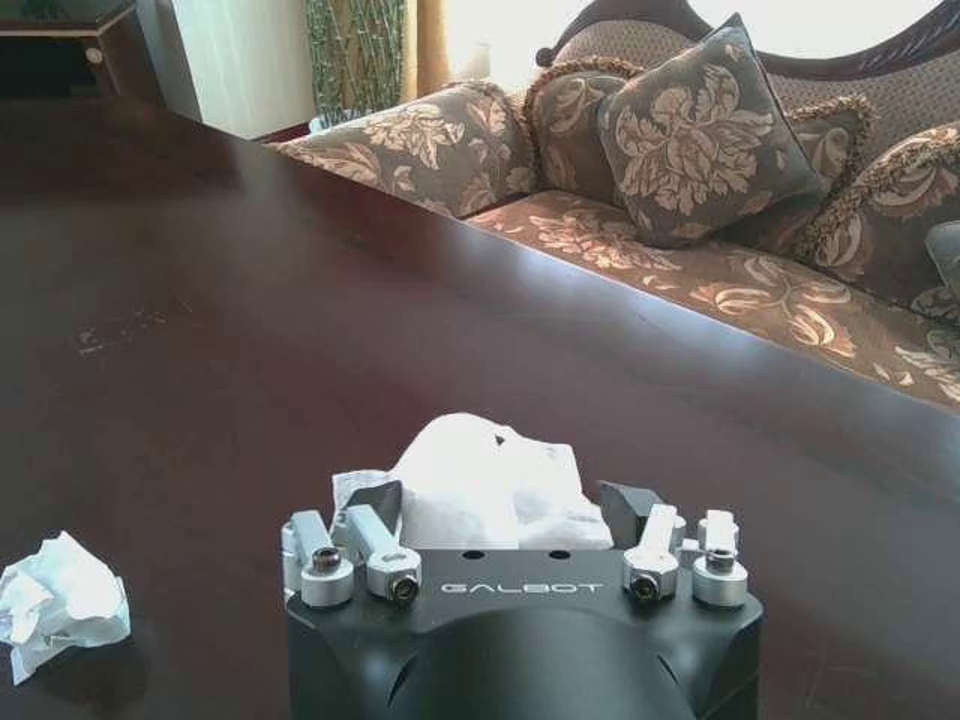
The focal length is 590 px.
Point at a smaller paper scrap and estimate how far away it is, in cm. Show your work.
Location: (57, 597)
Opposite edges: (35, 554), (74, 646)
Span in the image = sqrt((74 - 35)^2 + (646 - 554)^2) = 100 px
True span: about 3.2 cm
Distance = focal length * true span / span in the image = 590 * 3.2 / 100 = 18.9 cm
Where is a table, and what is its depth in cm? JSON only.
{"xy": [225, 299], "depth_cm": 34.7}
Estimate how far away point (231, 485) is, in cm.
24.3
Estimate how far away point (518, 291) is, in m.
0.360
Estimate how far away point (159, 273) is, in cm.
36.8
